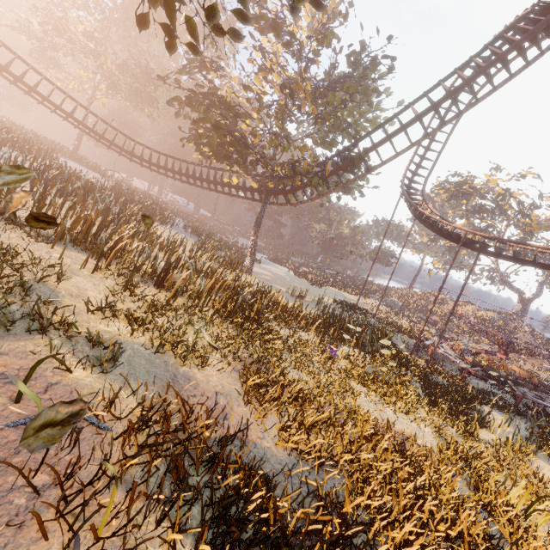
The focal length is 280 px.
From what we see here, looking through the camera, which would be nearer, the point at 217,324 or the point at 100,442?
the point at 100,442

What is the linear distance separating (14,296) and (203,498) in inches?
174

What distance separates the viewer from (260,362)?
762cm

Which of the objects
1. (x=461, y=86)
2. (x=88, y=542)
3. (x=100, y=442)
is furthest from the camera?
(x=461, y=86)

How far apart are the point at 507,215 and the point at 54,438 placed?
192 ft

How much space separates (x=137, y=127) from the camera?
51.4 meters

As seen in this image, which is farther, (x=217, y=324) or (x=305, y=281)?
(x=305, y=281)

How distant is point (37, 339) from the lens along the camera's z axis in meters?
4.04

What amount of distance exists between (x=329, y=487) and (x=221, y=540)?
2.10 meters

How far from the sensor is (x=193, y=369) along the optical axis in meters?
5.48

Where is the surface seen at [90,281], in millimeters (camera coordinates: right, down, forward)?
(-4640, 162, 6922)

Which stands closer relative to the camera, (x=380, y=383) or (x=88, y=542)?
(x=88, y=542)

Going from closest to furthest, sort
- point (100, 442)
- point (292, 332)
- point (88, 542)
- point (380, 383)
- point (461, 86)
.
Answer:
point (88, 542), point (100, 442), point (380, 383), point (292, 332), point (461, 86)

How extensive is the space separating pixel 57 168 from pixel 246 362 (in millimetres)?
15177

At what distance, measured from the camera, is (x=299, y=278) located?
35.4m

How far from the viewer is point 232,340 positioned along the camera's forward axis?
7.41 meters

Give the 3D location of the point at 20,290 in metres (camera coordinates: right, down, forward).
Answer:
(-4.63, 0.27, 5.00)

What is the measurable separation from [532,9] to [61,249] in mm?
24781

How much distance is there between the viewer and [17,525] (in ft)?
6.88

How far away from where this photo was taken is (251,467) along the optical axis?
331cm

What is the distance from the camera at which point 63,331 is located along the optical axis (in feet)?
14.2

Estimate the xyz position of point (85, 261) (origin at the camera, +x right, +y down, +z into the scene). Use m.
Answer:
(-4.97, -0.35, 7.21)

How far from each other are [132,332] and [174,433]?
8.69 ft
